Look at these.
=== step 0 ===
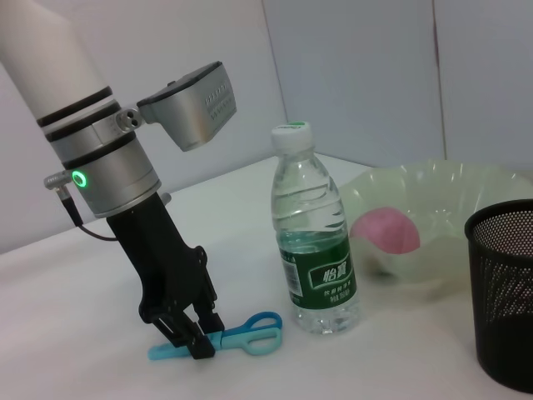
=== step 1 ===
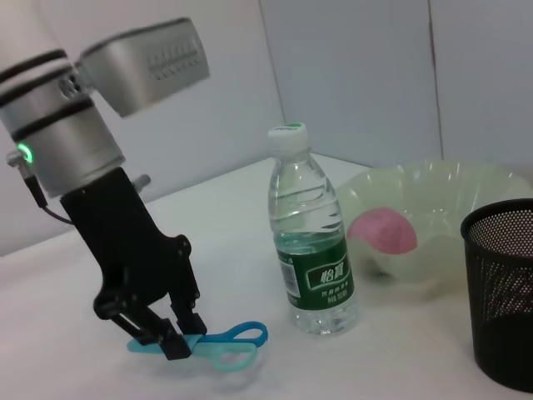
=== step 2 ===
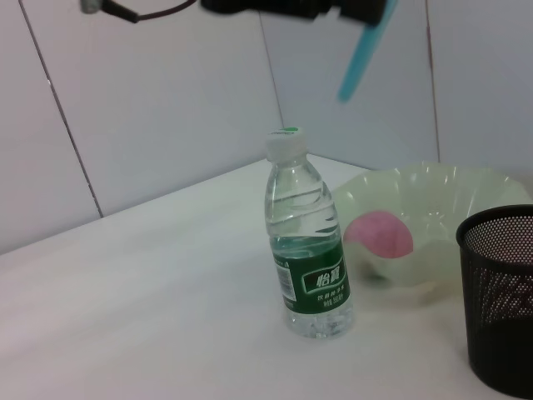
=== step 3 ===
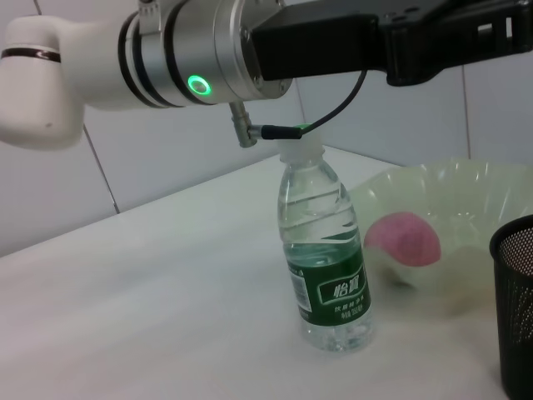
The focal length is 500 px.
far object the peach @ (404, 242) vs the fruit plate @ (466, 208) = fruit plate
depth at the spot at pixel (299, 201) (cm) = 36.0
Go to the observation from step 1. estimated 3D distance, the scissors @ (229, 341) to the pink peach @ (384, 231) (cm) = 17.4
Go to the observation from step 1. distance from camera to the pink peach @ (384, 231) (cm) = 47.0
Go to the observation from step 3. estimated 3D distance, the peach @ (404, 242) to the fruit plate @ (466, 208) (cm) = 13.6
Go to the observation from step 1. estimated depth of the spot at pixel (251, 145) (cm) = 96.2
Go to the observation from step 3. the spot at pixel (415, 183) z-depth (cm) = 55.7
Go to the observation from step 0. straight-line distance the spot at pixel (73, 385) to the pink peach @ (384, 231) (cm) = 30.7
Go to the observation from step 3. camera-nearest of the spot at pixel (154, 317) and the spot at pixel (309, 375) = spot at pixel (309, 375)
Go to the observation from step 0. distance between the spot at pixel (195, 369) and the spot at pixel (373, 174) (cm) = 30.6
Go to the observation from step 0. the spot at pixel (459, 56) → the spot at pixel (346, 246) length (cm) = 29.8
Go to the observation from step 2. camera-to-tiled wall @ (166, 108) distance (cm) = 86.6
